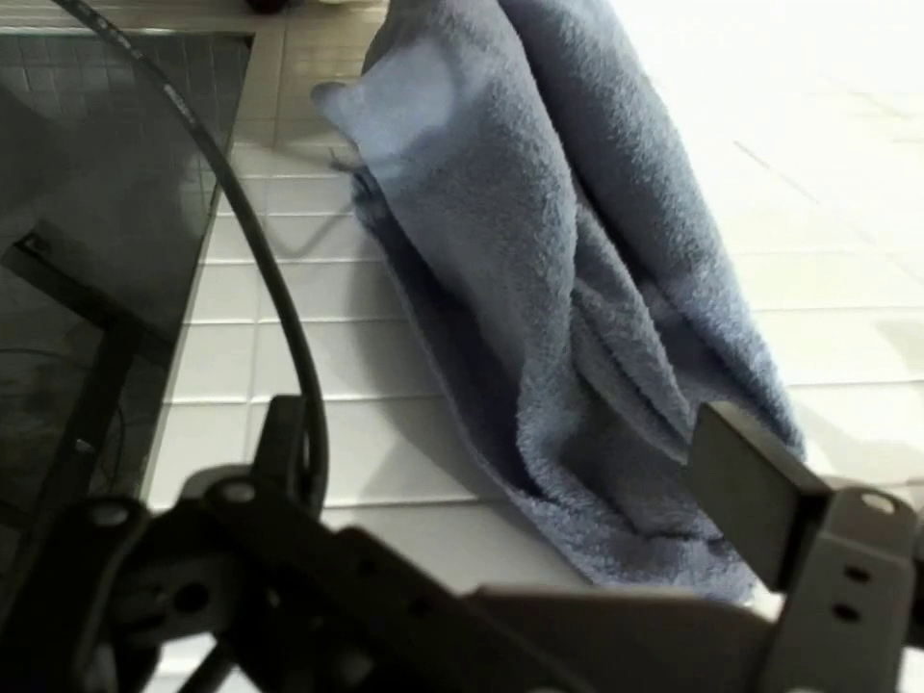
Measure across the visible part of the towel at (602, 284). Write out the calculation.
Physical span ≈ 14.5 cm
Edges: (433, 366), (717, 229)
Apparent span = √((717 - 433)² + (366 - 229)²) = 315 px
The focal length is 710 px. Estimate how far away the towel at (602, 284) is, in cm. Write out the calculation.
Depth = focal length · physical span / apparent span = 710 · 14.5 / 315 = 32.7 cm
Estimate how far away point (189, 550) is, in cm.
10.9
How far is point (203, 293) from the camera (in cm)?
45.8
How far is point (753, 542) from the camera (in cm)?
13.4
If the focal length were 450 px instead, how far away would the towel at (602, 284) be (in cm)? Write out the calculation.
Depth = focal length · physical span / apparent span = 450 · 14.5 / 315 = 20.7 cm
